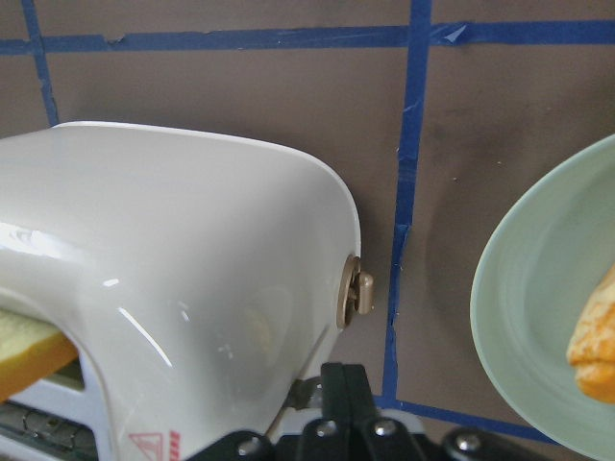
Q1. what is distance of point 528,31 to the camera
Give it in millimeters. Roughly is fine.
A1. 205

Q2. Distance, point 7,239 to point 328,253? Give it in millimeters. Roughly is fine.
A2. 124

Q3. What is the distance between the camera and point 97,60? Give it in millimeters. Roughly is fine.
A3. 282

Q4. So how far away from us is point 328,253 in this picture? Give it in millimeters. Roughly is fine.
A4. 208

